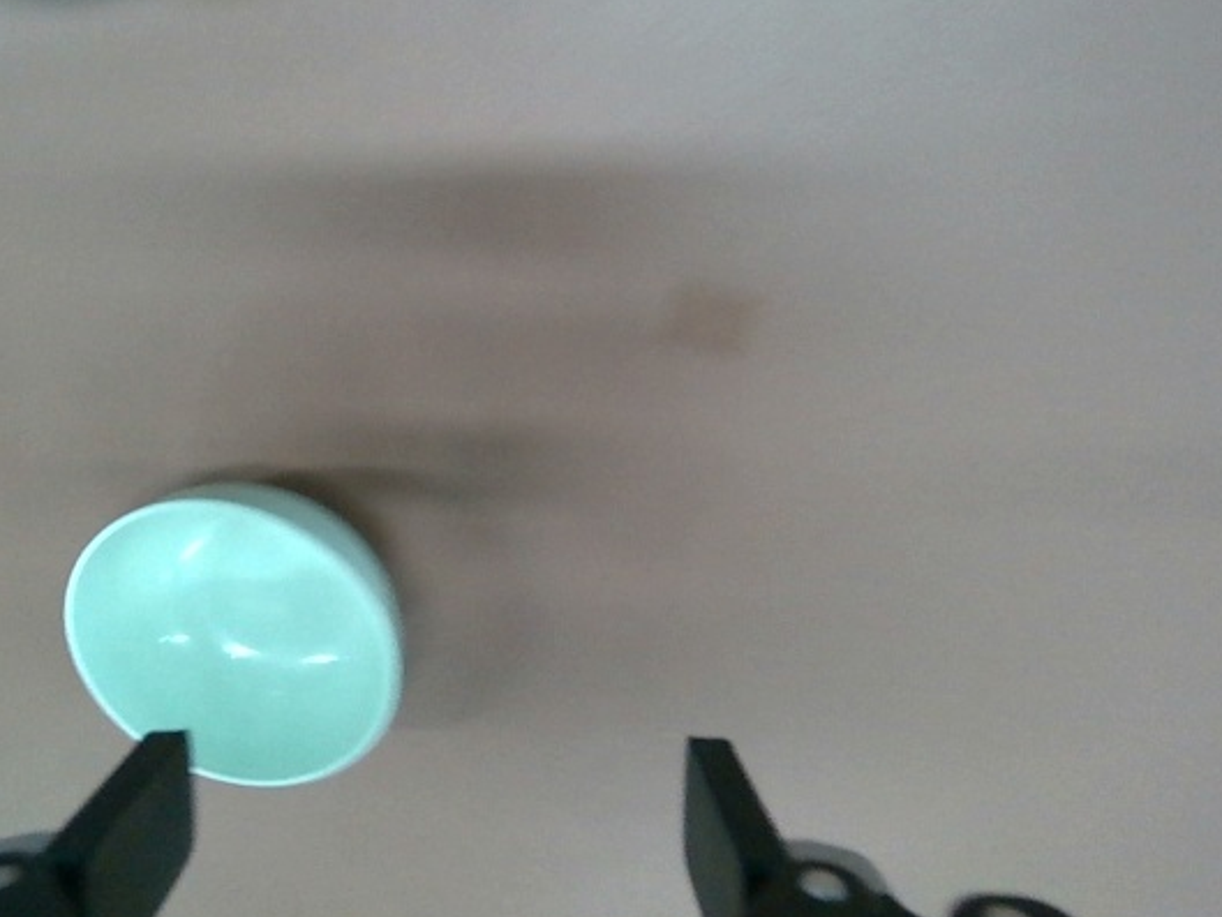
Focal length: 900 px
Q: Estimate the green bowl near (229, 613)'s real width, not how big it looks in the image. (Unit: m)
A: 0.131
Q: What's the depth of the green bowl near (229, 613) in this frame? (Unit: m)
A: 0.385
